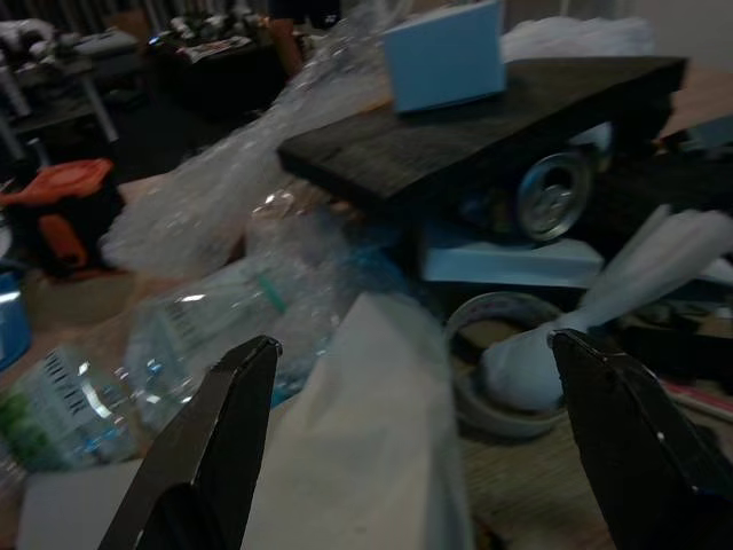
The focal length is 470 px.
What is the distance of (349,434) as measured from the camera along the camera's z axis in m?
0.16

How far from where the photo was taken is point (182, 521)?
2.58 inches

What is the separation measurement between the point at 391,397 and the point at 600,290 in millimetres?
148

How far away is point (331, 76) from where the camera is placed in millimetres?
319

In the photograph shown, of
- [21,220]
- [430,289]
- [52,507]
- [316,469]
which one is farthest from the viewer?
[21,220]

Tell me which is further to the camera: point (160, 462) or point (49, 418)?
point (49, 418)

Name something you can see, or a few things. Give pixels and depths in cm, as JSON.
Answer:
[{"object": "white sheet", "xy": [372, 435], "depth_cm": 16.2}]

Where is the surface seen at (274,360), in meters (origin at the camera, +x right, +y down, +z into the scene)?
(-0.023, 0.020, 0.109)

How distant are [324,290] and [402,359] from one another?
8.6 centimetres

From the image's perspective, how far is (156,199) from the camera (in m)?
0.29

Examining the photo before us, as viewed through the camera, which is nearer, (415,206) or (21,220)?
(415,206)

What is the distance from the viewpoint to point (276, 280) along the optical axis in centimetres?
29.3

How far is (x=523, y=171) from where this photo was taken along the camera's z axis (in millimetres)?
269

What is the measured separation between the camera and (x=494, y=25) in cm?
27.2

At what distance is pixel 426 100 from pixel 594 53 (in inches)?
7.66

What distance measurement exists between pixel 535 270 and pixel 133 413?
0.796ft

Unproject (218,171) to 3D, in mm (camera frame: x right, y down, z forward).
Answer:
(-98, -64, 295)

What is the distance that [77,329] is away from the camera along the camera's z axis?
368 mm
